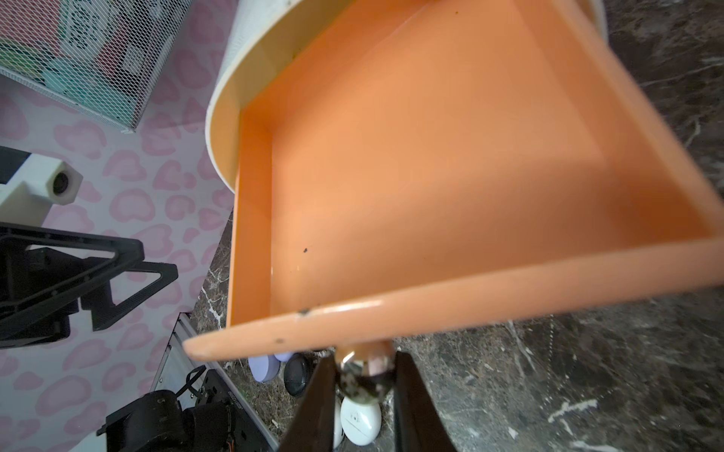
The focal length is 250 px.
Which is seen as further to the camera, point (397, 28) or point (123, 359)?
point (123, 359)

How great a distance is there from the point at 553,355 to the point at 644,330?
0.062 m

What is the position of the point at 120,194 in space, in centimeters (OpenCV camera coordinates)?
(-48.1, -6.1, 50.9)

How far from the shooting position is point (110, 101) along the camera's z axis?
39.2 cm

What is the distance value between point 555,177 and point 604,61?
1.26 inches

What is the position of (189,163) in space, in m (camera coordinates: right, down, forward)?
(-0.392, -0.137, 0.586)

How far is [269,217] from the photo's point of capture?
0.588 feet

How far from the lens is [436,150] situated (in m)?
0.119

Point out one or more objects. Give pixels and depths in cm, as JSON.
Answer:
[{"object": "shiny metal knob", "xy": [362, 381], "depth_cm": 7.6}]

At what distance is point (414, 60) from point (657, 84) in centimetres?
25.3

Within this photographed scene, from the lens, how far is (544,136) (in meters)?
0.093

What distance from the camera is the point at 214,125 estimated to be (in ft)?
0.435

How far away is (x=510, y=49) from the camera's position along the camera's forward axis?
0.110 metres

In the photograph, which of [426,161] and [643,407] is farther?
[643,407]

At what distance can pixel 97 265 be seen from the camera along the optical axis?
0.176 meters

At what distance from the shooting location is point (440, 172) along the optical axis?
0.377 feet

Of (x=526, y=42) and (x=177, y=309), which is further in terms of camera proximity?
(x=177, y=309)

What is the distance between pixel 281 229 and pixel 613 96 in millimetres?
164
